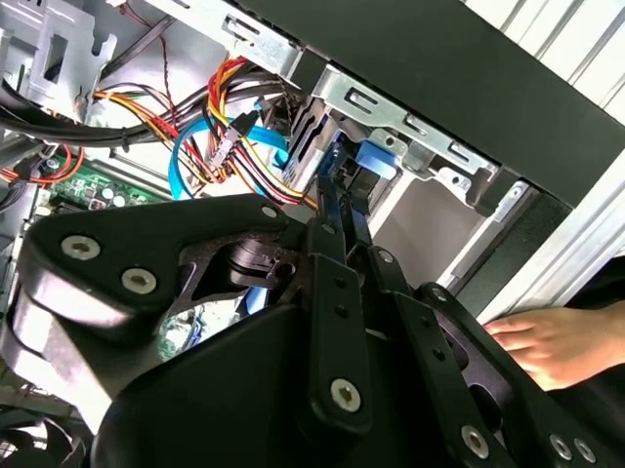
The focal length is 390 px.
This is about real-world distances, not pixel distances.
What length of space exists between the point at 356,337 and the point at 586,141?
0.449 ft

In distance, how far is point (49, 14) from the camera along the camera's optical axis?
0.209m

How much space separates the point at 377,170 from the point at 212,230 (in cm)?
9.0

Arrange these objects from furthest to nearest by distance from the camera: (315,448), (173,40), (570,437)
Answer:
1. (173,40)
2. (570,437)
3. (315,448)

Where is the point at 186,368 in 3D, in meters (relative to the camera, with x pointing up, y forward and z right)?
(-0.023, 0.064, -0.021)

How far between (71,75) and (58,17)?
1.18 inches

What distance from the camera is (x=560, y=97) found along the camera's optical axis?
142 millimetres

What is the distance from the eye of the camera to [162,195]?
316 millimetres

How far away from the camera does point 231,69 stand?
21.6cm

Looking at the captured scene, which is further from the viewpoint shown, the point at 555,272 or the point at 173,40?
the point at 555,272

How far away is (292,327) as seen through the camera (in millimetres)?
83

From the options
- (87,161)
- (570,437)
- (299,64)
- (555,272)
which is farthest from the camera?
(555,272)

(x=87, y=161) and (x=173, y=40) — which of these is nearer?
(x=173, y=40)

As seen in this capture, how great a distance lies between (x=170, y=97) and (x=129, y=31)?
0.049 metres

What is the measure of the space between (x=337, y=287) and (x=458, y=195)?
11.3 cm

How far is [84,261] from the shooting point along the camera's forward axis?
0.066m

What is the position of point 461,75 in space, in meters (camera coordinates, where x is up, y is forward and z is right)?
(0.055, 0.135, 0.053)

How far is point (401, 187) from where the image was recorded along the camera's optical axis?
174 millimetres

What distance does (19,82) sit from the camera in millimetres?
263

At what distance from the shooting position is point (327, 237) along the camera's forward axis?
0.116 m

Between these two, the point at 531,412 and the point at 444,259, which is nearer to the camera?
the point at 531,412

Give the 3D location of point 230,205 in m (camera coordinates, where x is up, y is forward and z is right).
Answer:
(0.007, 0.104, -0.021)

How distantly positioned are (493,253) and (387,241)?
125mm
